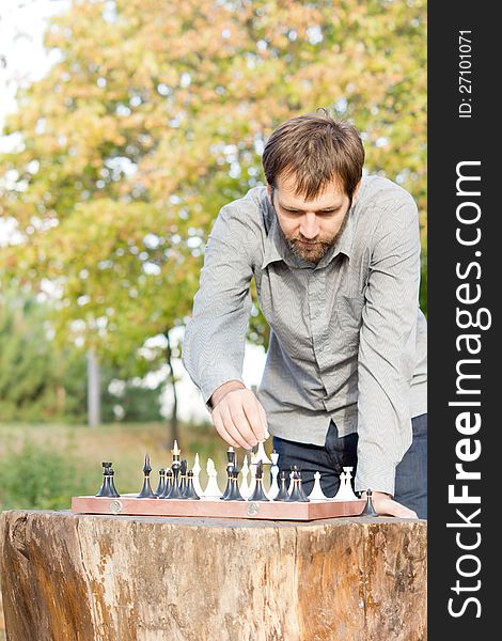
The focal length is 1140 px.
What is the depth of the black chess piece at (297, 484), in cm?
275.0
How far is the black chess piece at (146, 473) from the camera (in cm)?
287.7
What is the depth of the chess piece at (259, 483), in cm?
276.8
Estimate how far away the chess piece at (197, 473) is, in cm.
299.0
